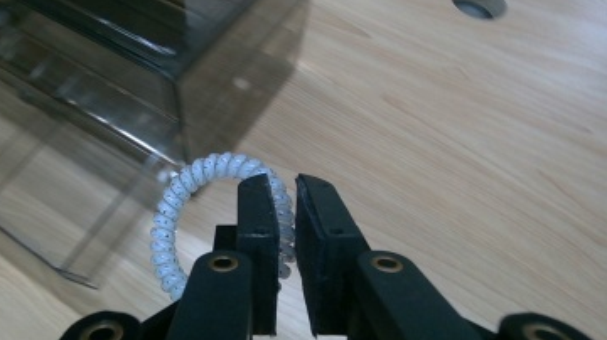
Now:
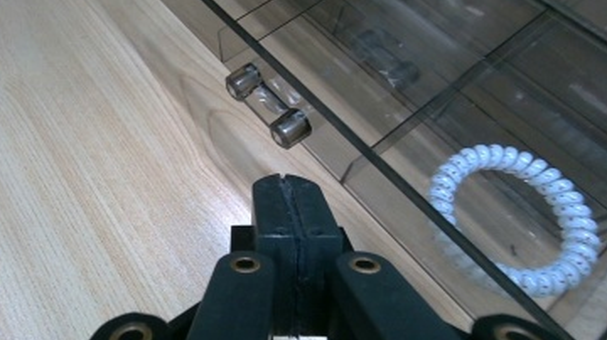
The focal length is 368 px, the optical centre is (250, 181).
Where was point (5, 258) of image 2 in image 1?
out of view
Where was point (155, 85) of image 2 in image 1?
out of view
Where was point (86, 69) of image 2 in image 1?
out of view
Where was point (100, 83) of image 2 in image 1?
out of view
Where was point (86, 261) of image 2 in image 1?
out of view
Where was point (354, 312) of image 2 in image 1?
on the gripper
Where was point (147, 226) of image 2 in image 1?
out of view
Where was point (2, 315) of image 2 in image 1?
out of view
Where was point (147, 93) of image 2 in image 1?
out of view
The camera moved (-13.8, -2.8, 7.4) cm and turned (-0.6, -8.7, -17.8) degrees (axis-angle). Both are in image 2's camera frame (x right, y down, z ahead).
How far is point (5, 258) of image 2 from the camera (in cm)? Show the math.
In image 1: out of view, so can't triangulate
Estimated depth ≈ 14.7 cm
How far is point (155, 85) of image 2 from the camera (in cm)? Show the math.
In image 1: out of view, so can't triangulate
Estimated depth ≈ 18.7 cm
